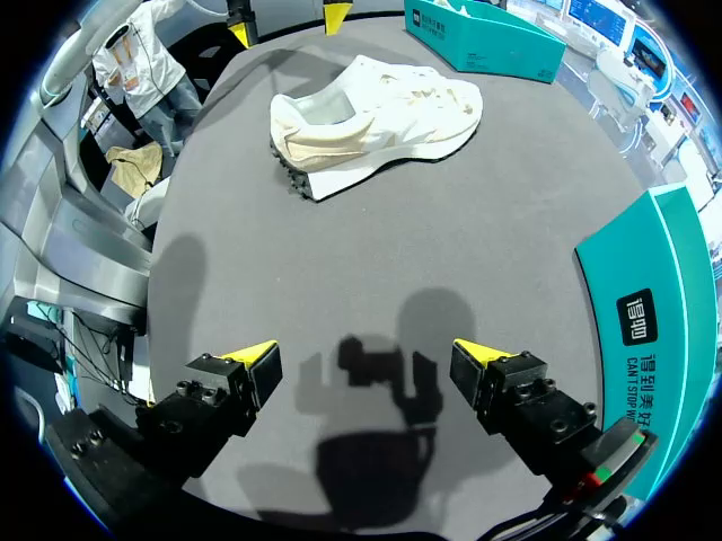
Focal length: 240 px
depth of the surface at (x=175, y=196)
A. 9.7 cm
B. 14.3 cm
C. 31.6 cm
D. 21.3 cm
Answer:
C
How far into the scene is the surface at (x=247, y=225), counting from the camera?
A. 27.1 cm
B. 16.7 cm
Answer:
A
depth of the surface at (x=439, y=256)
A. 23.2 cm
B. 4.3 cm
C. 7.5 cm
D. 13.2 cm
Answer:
A
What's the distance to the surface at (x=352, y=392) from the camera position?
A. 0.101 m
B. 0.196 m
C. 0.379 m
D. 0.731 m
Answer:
B
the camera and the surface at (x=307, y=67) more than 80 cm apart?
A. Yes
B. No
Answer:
B
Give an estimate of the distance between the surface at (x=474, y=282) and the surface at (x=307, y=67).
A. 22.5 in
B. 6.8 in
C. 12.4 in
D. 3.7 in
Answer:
A
